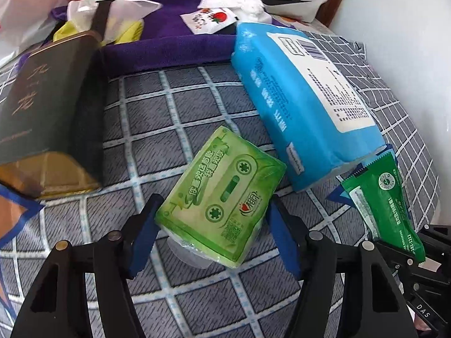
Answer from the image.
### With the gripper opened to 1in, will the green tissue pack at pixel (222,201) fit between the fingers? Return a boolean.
False

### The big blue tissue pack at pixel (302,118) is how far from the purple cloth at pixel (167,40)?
5.4in

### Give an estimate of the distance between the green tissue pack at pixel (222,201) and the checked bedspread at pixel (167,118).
3.4in

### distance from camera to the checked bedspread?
6.1in

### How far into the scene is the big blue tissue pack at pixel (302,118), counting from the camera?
4.5in

